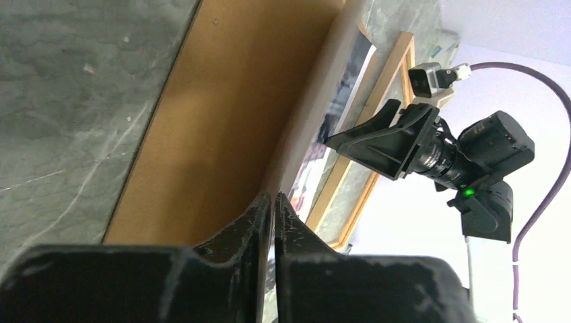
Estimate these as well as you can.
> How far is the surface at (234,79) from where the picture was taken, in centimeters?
21.0 cm or so.
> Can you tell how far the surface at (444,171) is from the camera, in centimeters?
Looks like 36.8 cm.
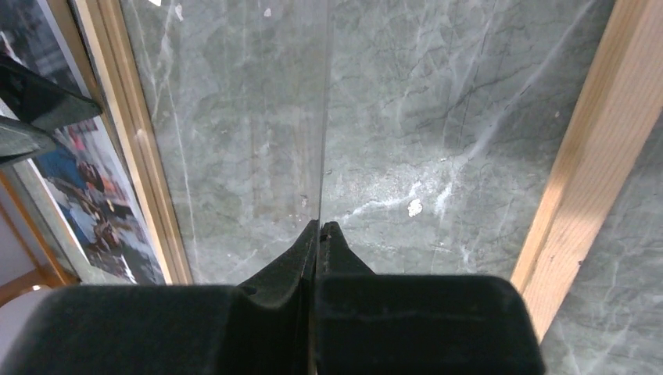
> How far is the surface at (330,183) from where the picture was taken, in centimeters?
21.4 cm or so.
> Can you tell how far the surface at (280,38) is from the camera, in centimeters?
Looks like 18.8 cm.
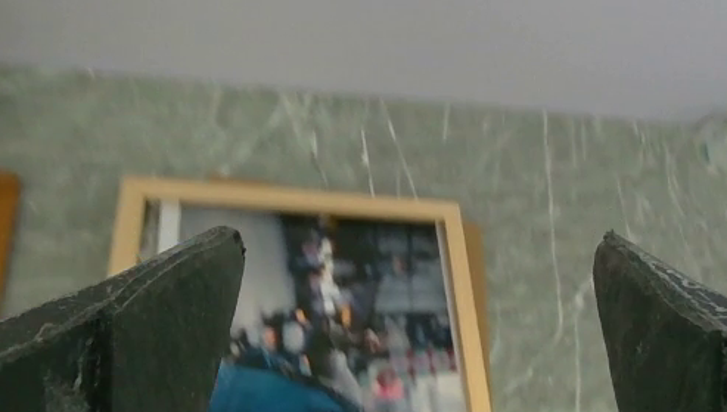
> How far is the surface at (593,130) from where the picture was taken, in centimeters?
87.2 cm or so.
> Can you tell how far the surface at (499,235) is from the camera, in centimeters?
Looks like 73.2 cm.
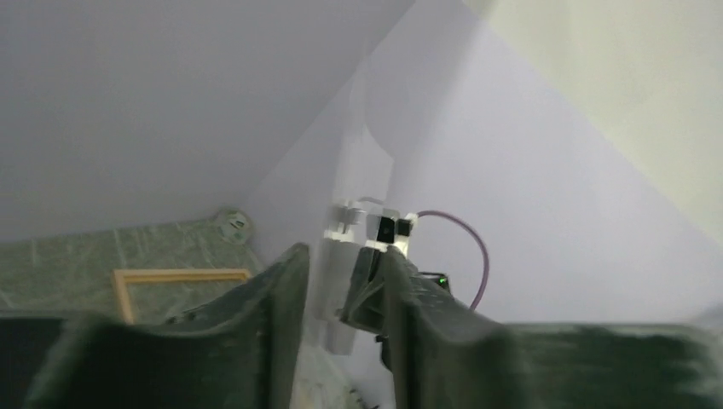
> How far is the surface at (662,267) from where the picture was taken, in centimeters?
77.9 cm or so.
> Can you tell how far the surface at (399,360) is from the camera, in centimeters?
Looks like 9.4 cm.
